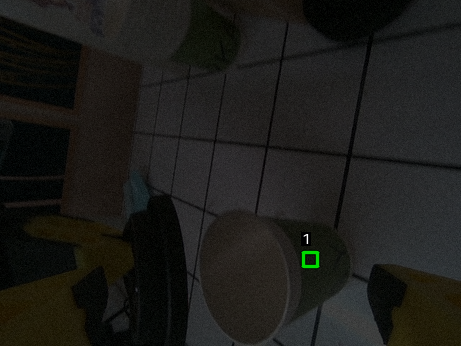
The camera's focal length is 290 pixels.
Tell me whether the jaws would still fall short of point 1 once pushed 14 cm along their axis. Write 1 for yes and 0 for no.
0
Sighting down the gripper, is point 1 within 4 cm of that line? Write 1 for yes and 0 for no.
0
